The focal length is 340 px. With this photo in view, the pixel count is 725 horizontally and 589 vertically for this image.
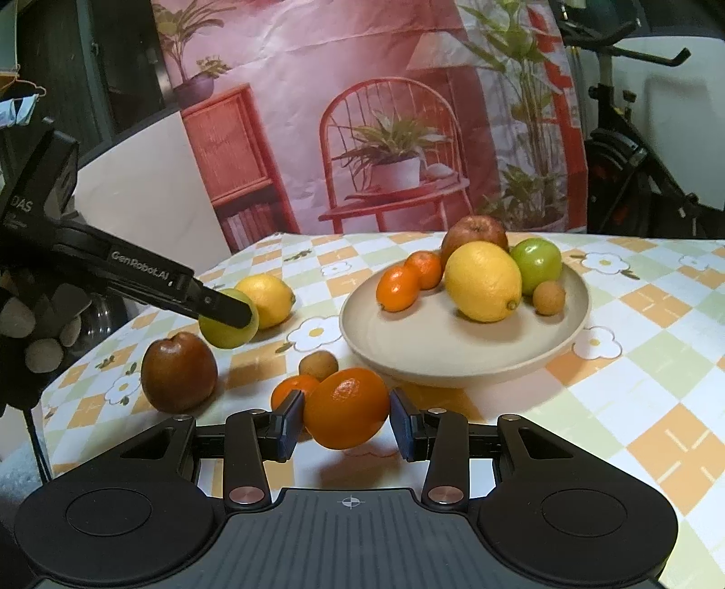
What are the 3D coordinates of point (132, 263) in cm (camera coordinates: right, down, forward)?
(-11.1, -2.8, 14.8)

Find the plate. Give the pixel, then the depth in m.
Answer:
(453,358), 0.217 m

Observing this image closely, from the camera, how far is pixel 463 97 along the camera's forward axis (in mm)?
783

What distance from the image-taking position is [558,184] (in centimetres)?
92.3

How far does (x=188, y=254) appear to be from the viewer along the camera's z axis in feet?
3.884

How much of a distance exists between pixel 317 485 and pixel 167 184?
1.248 m

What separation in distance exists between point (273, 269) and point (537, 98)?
99.2 cm

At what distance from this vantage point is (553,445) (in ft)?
0.231

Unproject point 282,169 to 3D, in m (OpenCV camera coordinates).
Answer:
(-0.174, -0.396, 0.835)

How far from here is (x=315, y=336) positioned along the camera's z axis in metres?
0.301

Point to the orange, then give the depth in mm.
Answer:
(347, 408), 126 mm

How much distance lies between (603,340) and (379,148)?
816 mm

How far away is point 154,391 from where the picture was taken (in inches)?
8.80

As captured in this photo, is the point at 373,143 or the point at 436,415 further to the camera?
the point at 373,143

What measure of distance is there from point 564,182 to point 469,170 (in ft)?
1.251

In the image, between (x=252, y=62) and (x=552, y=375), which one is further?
(x=252, y=62)

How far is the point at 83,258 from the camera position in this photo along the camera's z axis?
0.424ft

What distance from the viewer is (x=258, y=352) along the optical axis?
11.87 inches
